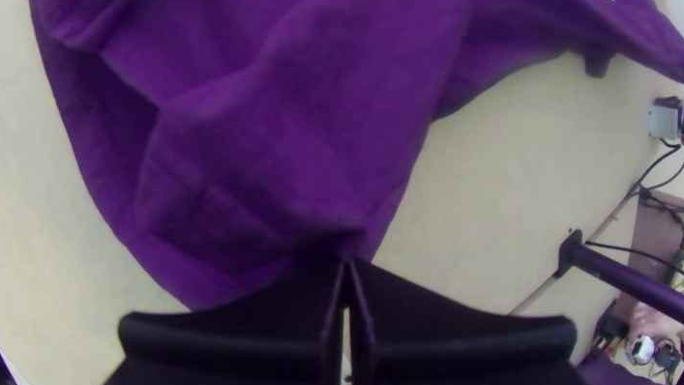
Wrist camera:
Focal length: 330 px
farther-by the surface at (553, 86) vs the surface at (81, 291) (m) = 0.093
the surface at (485, 267) camera range (m) = 0.289
which farther the surface at (81, 222) vs the surface at (599, 301) = surface at (599, 301)
d(the surface at (485, 267), the surface at (471, 239)) (m) = 0.041
range to the surface at (471, 239) (m) = 0.272
